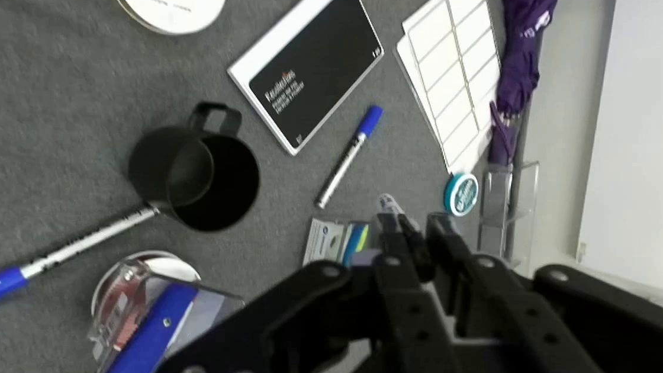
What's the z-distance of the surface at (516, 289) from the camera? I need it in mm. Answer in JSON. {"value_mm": 109}
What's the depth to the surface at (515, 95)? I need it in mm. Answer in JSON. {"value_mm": 786}
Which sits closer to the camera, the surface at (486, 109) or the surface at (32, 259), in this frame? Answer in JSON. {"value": "surface at (32, 259)"}
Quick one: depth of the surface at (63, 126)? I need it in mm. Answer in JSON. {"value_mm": 360}
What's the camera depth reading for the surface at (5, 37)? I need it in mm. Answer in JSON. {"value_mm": 327}
